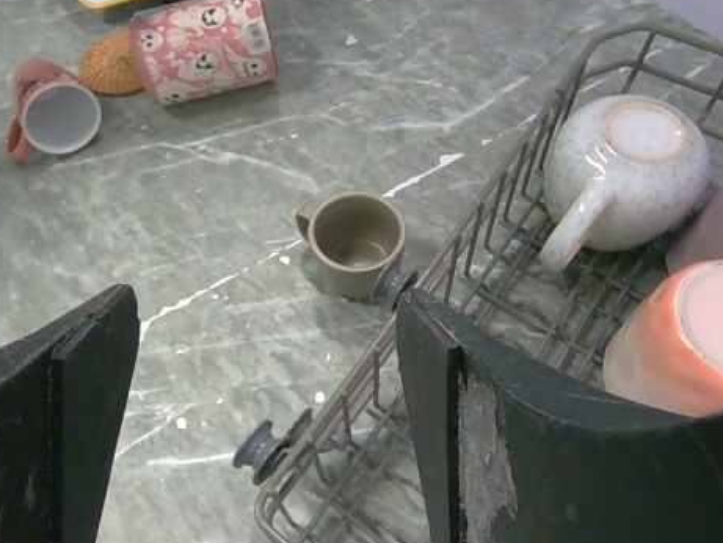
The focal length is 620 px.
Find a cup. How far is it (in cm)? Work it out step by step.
Pixel: (629, 163)
Edges: (592, 102), (637, 245)
Size in the image = √((637 − 592)² + (245 − 102)²) = 150 px
Actual size ≈ 9.9 cm
Depth = focal length × actual size / size in the image = 620 × 9.9 / 150 = 40.9 cm
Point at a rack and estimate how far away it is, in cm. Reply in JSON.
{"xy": [339, 502], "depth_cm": 37.3}
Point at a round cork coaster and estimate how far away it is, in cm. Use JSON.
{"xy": [110, 71], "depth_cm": 62.1}
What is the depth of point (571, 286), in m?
0.44
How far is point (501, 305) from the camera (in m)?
0.43
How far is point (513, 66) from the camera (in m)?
0.57
